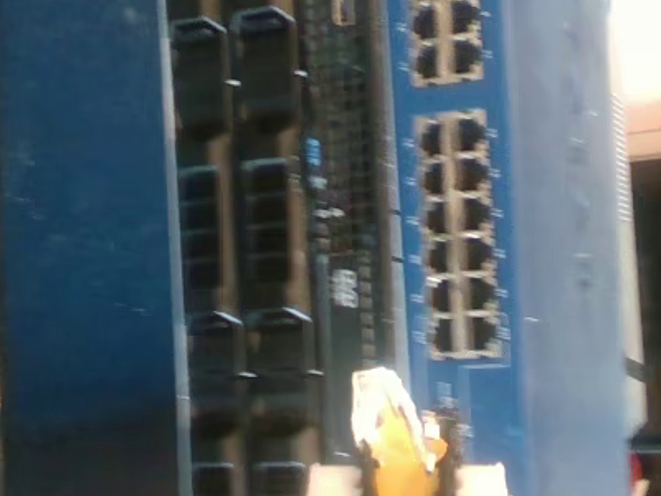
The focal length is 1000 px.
[request] Distance of the surface at x=5, y=409 from the lens? Answer in inches. No need to be exact.
[reply] About 18 in
[request] Tell me how far it is between the surface at x=9, y=324 and the surface at x=645, y=17. Answer in inches. No need to be exact.
[reply] About 28 in
[request] what is distance of the surface at x=481, y=457 to the camera
Answer in inches. No need to be exact.
[reply] About 14 in
[request] Estimate the distance that separates the surface at x=499, y=262 and the surface at x=511, y=399. Answer in inches. No need to be exact.
[reply] About 2 in
[request] Please tell me the depth of the surface at x=438, y=343 as seen from the camera. Answer in inches. No need to be exact.
[reply] About 14 in
[request] From this vantage point, how far off is the surface at x=499, y=262? Answer in inches. No need to be exact.
[reply] About 14 in
[request] what depth is the surface at x=9, y=324 at
Answer in inches. No need to be exact.
[reply] About 19 in
